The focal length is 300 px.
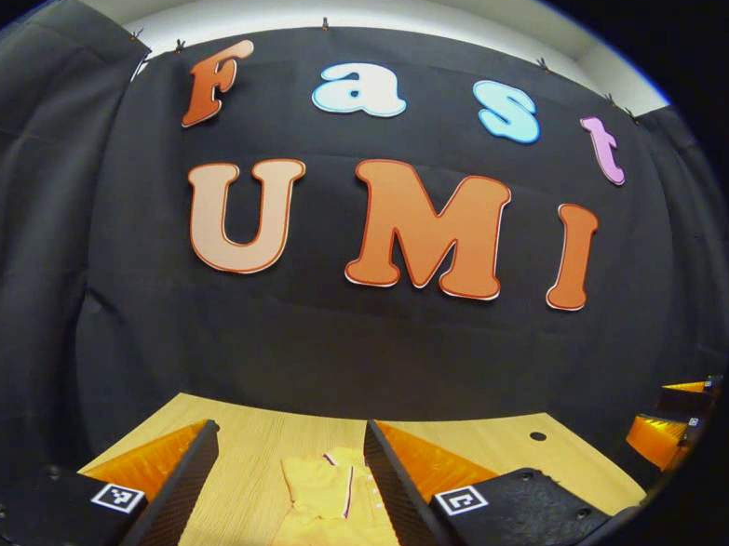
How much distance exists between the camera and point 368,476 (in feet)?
1.456

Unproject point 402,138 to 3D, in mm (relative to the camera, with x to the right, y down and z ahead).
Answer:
(111, -370, 658)

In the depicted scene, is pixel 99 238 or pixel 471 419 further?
pixel 471 419

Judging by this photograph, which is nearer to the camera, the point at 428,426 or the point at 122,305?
the point at 122,305

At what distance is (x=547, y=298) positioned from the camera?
70.6 centimetres

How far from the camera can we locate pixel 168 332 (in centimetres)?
63.7

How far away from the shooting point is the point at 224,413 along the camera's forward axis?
605mm

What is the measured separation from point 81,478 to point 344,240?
65.0 centimetres

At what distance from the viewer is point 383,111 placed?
2.136ft

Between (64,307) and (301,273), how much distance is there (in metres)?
0.614

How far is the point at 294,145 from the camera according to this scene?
64.4 cm

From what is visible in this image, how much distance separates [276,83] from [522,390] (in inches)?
46.74

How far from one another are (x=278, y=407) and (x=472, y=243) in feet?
2.215

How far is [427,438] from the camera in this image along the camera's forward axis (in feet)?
2.044

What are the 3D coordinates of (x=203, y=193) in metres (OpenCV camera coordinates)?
(-0.385, -0.238, 0.637)

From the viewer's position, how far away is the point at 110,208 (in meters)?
0.556

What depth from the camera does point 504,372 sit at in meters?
0.718

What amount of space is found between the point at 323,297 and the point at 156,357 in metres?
0.491

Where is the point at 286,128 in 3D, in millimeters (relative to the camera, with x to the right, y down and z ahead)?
(-168, -409, 639)

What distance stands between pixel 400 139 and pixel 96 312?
933 millimetres
